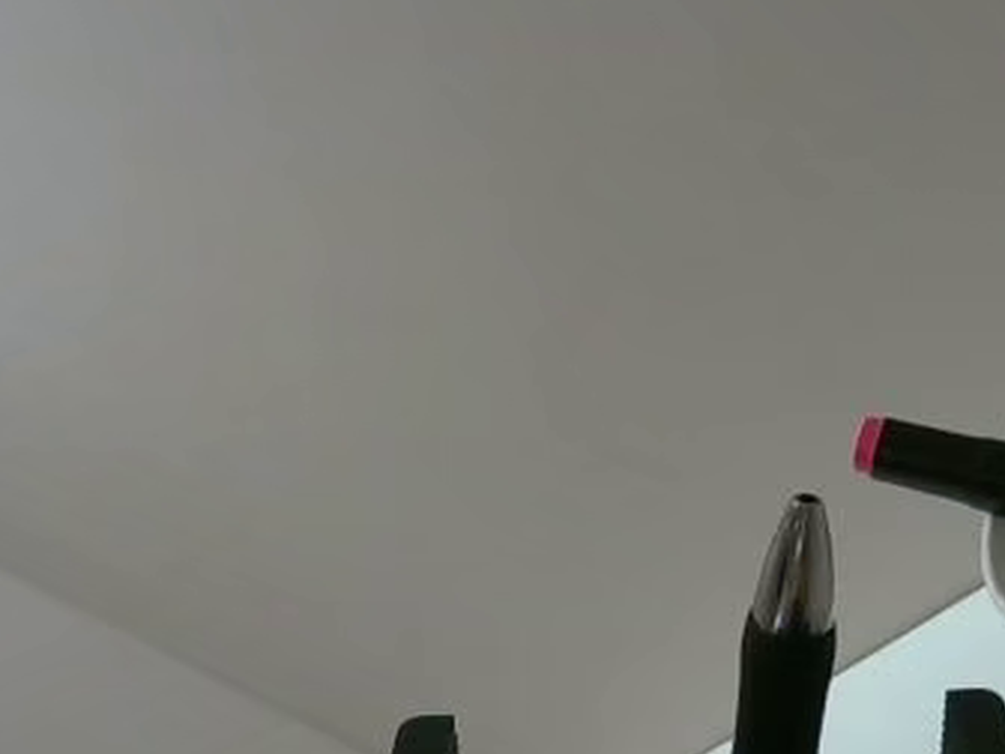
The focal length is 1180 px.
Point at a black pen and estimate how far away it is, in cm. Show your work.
Location: (791, 620)
Endpoints: (737, 733), (818, 742)
Span in pixels = sqrt((818 - 737)^2 + (742 - 733)^2) = 81 px
Actual span: about 1.0 cm
Distance = focal length * actual span / span in pixels = 1180 * 1.0 / 81 = 14.6 cm
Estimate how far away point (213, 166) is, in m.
0.450
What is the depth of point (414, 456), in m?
0.556
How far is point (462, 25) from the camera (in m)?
0.372
